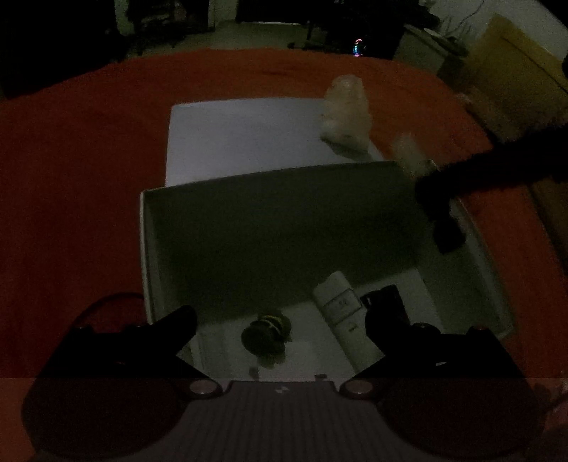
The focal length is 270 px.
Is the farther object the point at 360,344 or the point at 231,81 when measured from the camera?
the point at 231,81

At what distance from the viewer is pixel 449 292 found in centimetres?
30.8

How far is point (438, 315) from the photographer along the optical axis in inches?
12.78

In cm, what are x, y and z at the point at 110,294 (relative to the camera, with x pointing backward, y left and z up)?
(-27.5, 22.0, -6.2)

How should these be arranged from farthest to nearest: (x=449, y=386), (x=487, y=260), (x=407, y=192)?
1. (x=407, y=192)
2. (x=487, y=260)
3. (x=449, y=386)

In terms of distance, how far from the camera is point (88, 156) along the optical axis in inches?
14.54

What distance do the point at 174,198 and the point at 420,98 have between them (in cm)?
80.9

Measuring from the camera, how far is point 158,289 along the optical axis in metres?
0.19

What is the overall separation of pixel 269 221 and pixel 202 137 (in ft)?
0.69

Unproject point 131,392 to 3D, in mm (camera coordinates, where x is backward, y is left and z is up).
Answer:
(-52, 40, -38)

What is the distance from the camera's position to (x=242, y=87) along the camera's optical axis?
0.53 m

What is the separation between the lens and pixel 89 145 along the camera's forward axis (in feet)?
1.26

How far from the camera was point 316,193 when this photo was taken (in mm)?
292

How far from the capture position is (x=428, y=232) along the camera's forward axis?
330 millimetres

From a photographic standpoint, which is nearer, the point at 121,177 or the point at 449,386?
the point at 449,386

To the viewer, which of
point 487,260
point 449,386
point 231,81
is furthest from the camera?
point 231,81

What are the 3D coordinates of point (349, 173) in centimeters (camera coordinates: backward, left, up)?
(-27.9, -6.8, 7.8)

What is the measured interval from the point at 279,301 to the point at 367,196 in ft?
0.56

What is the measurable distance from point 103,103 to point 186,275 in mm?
513

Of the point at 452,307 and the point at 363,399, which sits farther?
the point at 452,307

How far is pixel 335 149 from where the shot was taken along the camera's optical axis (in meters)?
0.42

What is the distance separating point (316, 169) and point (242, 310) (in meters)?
0.17

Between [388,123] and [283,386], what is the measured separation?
0.63 metres
